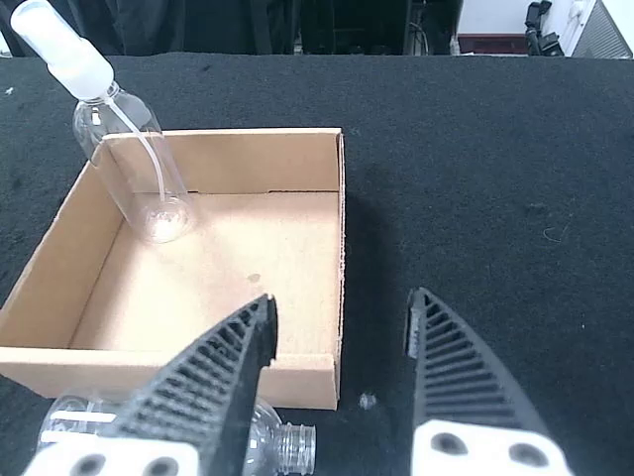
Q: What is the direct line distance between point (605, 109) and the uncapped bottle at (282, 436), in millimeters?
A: 305mm
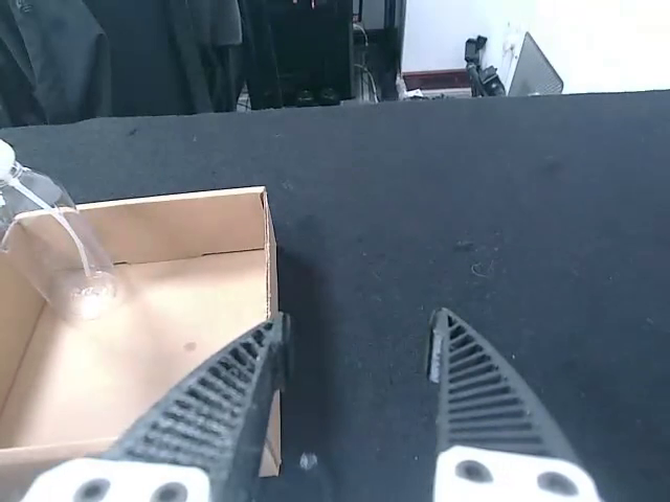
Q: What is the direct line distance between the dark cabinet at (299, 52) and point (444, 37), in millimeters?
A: 389mm
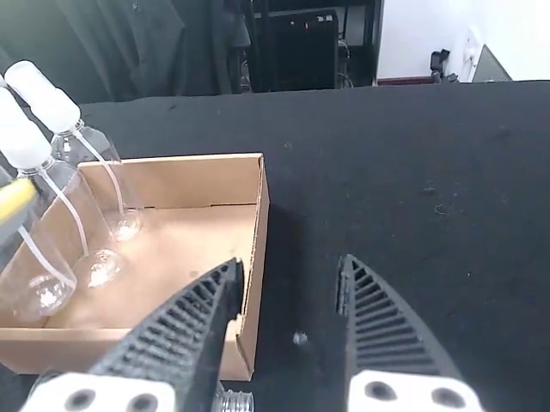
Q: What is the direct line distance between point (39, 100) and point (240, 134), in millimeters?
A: 187mm
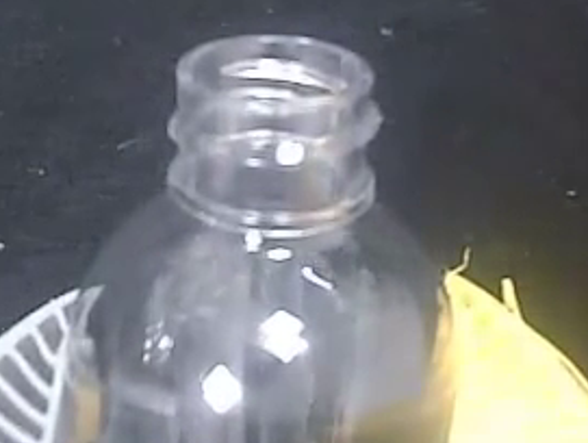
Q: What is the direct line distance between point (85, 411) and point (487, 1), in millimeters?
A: 97mm
